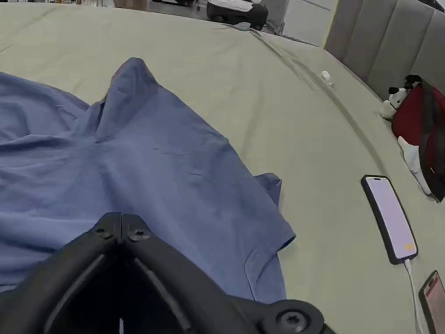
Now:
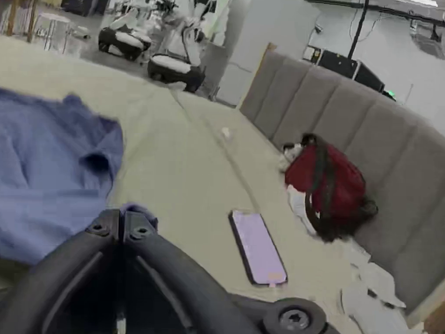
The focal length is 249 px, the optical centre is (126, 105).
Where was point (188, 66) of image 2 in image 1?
[250, 4]
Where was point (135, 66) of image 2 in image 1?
[193, 12]
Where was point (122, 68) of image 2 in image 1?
[186, 16]
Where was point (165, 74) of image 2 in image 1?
[227, 16]
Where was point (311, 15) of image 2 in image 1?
out of view
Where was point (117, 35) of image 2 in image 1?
out of view
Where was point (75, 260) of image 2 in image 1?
on the gripper
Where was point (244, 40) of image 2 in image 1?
out of view
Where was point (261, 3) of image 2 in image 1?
out of view
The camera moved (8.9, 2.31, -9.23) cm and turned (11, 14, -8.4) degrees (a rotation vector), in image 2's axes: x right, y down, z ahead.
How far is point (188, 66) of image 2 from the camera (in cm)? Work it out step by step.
Match in image 1: (250, 4)
Lens distortion: too large to triangulate
Depth by eye ≈ 293.8 cm
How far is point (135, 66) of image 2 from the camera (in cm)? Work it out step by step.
Match in image 1: (193, 12)
Lens distortion: too large to triangulate
Depth by eye ≈ 348.0 cm
